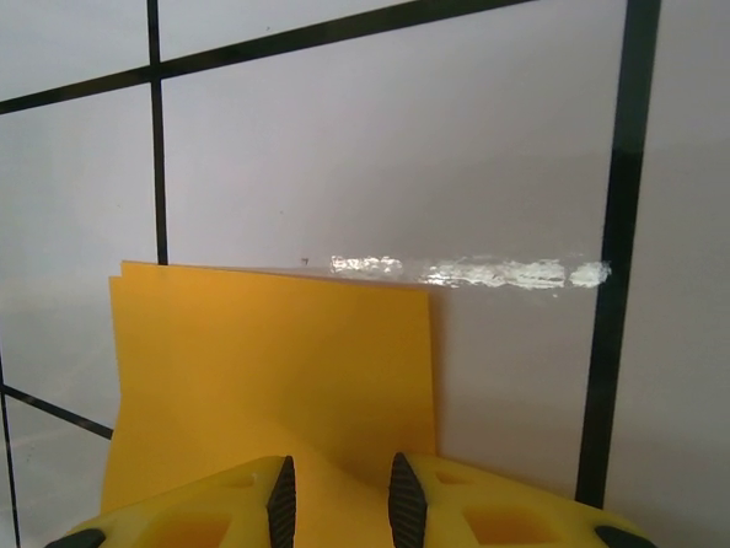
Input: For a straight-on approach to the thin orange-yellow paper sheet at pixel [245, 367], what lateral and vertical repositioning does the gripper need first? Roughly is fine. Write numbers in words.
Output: Left: one inch, up: zero inches
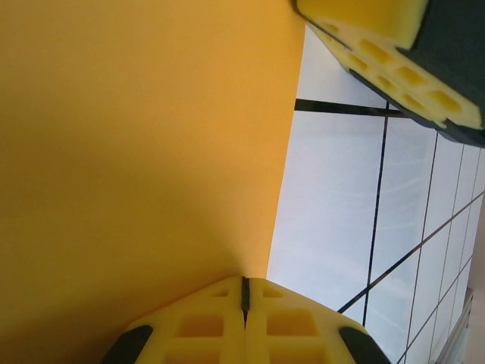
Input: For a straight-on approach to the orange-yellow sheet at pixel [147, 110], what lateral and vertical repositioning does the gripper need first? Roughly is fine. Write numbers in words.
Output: Left: one inch, up: two inches
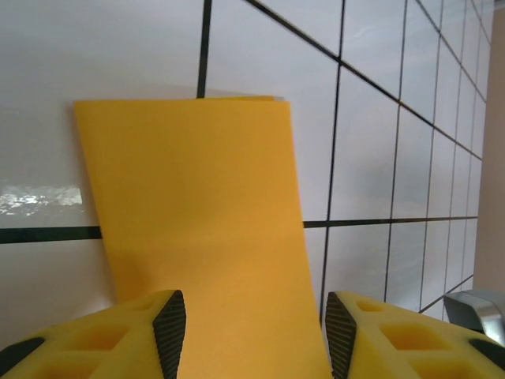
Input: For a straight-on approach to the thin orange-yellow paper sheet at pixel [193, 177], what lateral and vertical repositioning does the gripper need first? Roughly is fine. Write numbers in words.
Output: Left: one inch, up: one inch
